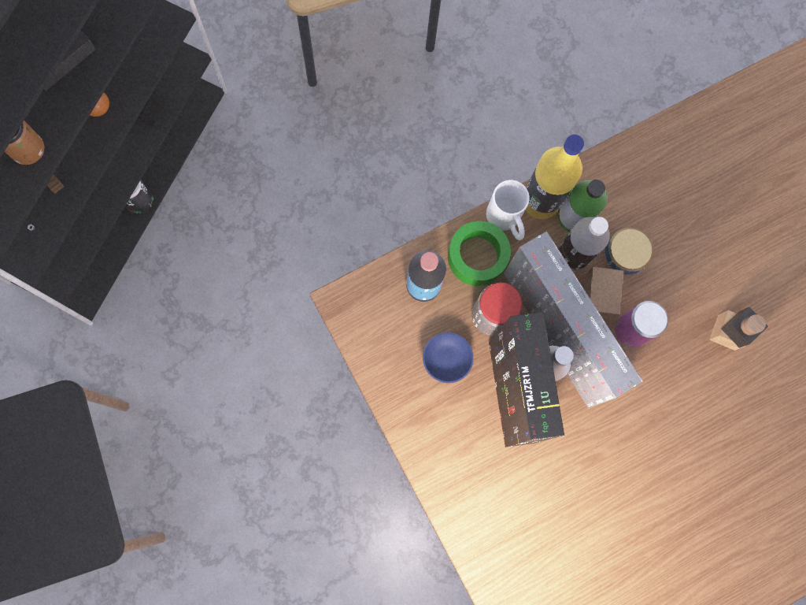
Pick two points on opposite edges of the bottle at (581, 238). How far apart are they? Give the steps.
True size: about 6.3 cm
Edges: (572, 228), (597, 254)
Apparent size = sqrt((597 - 572)^2 + (254 - 228)^2) = 36 px
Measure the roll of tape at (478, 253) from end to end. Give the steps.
True size: about 12.1 cm
Edges: (469, 283), (489, 223)
Apparent size = sqrt((489 - 469)^2 + (283 - 223)^2) = 63 px
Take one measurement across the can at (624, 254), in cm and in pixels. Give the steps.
True size: about 9.1 cm
Edges: (612, 268), (645, 234)
Apparent size = sqrt((645 - 612)^2 + (268 - 234)^2) = 47 px
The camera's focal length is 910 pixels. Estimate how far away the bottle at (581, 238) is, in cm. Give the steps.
Depth = focal length * true size / apparent size = 910 * 6.3 / 36 = 159.2 cm
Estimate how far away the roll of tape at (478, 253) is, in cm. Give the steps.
Depth = focal length * true size / apparent size = 910 * 12.1 / 63 = 174.8 cm
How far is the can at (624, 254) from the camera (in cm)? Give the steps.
Depth = focal length * true size / apparent size = 910 * 9.1 / 47 = 176.2 cm
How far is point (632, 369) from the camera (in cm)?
150.7
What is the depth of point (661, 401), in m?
1.698
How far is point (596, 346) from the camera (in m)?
1.513
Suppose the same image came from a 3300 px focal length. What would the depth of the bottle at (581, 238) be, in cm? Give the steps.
Depth = focal length * true size / apparent size = 3300 * 6.3 / 36 = 577.5 cm
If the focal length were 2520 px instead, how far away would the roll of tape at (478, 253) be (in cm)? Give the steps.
Depth = focal length * true size / apparent size = 2520 * 12.1 / 63 = 484.0 cm
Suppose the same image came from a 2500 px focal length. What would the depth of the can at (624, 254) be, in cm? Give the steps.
Depth = focal length * true size / apparent size = 2500 * 9.1 / 47 = 484.0 cm
